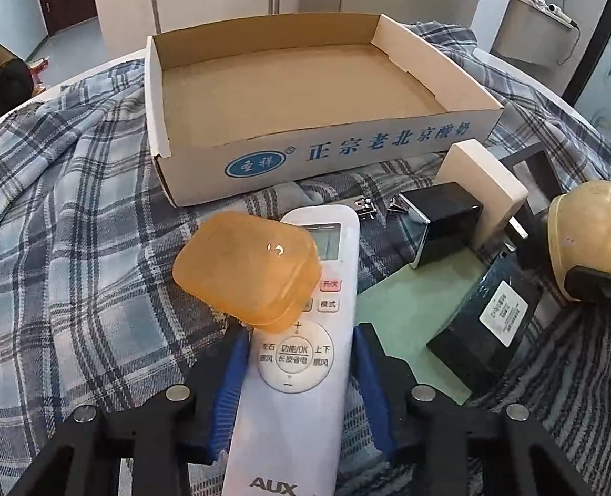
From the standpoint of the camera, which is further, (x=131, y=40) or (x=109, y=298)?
(x=131, y=40)

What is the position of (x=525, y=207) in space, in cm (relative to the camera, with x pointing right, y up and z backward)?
(12.6, 2.3, -15.4)

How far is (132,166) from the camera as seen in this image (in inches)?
7.36

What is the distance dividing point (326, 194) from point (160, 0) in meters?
1.47

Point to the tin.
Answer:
(590, 246)

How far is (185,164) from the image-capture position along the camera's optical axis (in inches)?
5.52

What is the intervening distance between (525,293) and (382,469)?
4.14 inches

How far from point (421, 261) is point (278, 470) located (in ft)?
0.38

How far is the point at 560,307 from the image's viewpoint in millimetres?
155

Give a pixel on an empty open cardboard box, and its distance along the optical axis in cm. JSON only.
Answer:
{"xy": [301, 99], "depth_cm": 23.2}

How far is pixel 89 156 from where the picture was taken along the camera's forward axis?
177 mm

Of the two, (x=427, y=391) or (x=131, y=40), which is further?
(x=131, y=40)

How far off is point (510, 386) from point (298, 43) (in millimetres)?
323

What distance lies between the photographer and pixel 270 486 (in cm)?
8.2

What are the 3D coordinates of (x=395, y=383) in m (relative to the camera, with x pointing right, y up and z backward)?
(0.025, -0.038, -0.082)

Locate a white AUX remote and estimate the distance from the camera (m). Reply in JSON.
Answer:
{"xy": [295, 398], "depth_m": 0.100}

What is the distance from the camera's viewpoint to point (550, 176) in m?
0.18

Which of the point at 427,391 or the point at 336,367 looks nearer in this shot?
the point at 427,391

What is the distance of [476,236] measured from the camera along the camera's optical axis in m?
0.16

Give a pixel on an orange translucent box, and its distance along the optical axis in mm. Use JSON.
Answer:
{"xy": [248, 275], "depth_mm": 116}

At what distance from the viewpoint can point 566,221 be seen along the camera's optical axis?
13.5 cm
